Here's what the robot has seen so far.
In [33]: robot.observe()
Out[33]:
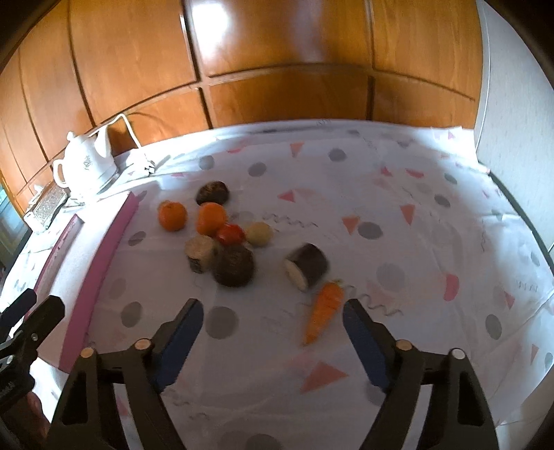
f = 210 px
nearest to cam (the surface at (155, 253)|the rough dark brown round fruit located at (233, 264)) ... the rough dark brown round fruit located at (233, 264)
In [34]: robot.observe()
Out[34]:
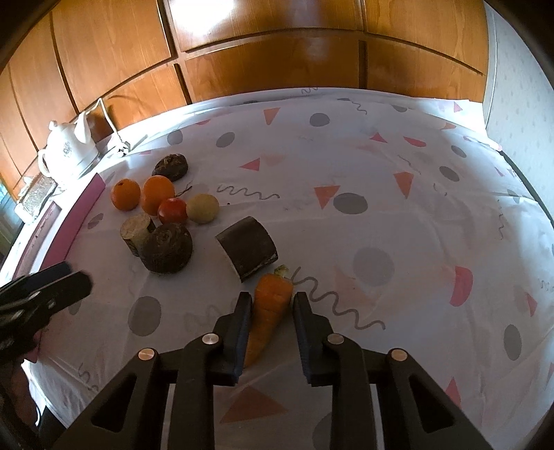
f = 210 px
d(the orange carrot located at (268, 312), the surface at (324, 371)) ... 2.0 inches
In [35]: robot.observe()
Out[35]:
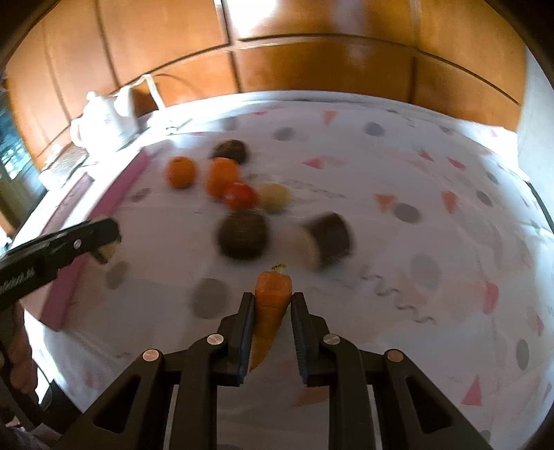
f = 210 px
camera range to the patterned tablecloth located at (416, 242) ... 6.0 inches
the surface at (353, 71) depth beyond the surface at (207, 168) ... 2.3 inches
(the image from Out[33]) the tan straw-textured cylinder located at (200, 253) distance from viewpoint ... 8.0 inches
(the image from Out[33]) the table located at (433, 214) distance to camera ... 9.2 inches
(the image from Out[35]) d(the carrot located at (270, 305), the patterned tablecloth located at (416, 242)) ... 5.2 inches
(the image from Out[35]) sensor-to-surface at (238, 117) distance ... 12.1 inches
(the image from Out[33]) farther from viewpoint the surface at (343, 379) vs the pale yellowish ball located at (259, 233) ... the pale yellowish ball located at (259, 233)
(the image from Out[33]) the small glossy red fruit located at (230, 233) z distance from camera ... 8.7 inches
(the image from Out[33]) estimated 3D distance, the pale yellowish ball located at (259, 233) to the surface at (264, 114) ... 14.1 inches
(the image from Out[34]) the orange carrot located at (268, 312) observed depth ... 4.3 inches
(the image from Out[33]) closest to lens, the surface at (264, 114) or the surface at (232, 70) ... the surface at (232, 70)
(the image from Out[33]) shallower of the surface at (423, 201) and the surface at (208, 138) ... the surface at (423, 201)
